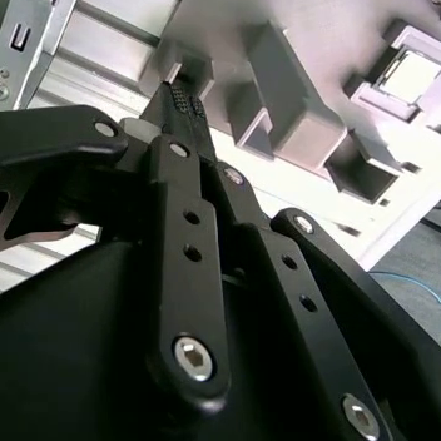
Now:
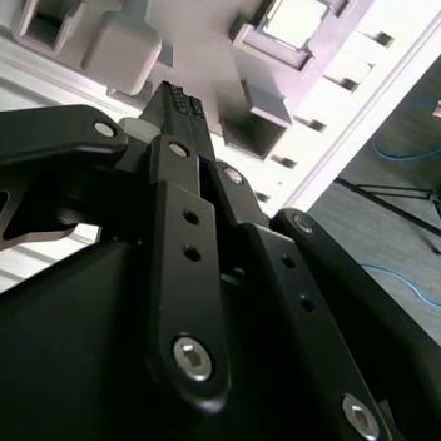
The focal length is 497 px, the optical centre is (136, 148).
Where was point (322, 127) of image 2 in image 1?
[417, 169]
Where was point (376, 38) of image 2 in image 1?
out of view
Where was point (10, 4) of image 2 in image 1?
[140, 60]
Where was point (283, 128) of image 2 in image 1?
[395, 176]
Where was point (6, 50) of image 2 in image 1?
[130, 101]
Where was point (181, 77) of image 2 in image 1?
hidden
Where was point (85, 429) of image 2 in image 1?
on the gripper
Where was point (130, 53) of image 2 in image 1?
[322, 137]
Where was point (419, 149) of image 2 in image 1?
out of view
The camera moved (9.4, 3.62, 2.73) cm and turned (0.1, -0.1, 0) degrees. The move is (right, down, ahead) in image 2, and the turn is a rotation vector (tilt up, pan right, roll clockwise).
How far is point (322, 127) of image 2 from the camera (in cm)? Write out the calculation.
In image 1: (417, 169)
Lens distortion: small
With the camera's turn undone = (417, 169) rotated by (-0.1, 0.1, 0) degrees = (418, 170)
Disparity in x = 418 - 322 = 96 px
Pixels from centre = 418 - 136 = 282 px
Depth = (focal length · move right - pixels from centre · move ahead) / disparity = (497 · 9.4 - 282 · 2.73) / 96 = (4671.8 - 769.86) / 96 = 3901.94 / 96 = 40.6 cm
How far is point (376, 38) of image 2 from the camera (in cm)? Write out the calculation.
In image 1: out of view, so can't triangulate
Depth by eye ≈ 35.6 cm
